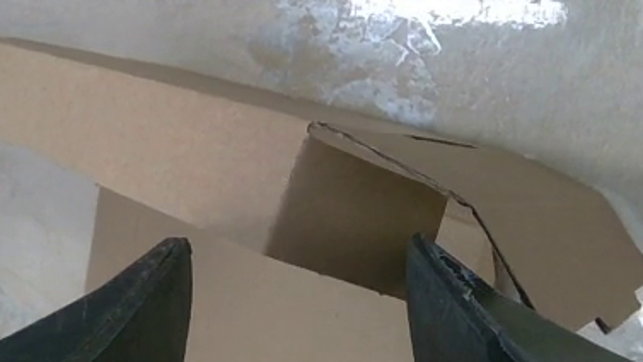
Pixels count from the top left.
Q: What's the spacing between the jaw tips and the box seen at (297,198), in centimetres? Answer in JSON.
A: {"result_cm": 1.7}
